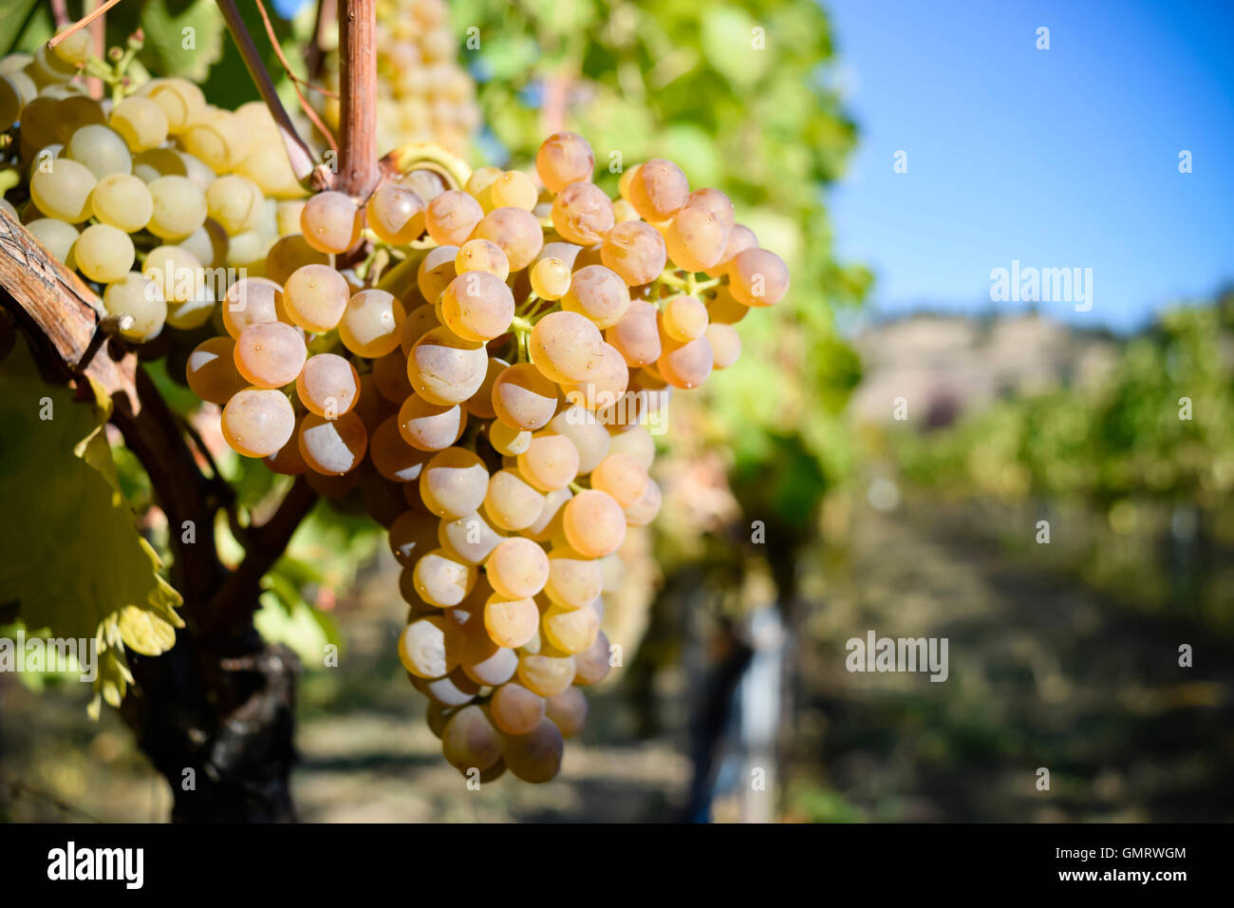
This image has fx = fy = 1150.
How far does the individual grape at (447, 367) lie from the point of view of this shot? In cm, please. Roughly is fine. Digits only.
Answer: 21
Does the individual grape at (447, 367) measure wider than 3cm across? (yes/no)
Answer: No.
